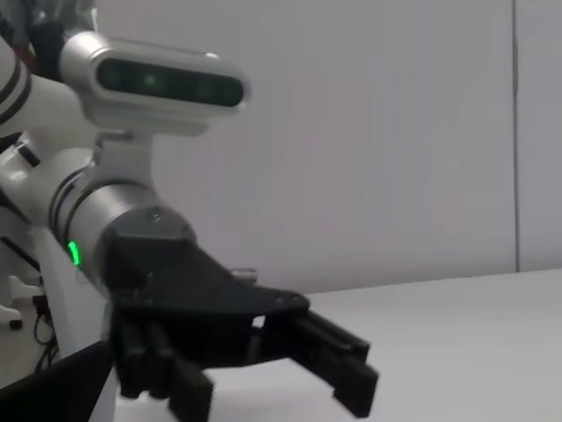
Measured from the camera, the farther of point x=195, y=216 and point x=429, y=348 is point x=195, y=216.
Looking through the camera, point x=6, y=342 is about 341.3 centimetres away.
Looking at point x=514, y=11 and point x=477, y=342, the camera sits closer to point x=477, y=342.
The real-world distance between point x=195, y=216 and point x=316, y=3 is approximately 23.5 centimetres.
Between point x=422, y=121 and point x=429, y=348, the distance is 27.6 centimetres.
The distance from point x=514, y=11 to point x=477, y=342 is 35.7 centimetres.
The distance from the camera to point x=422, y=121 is 82.7 centimetres.
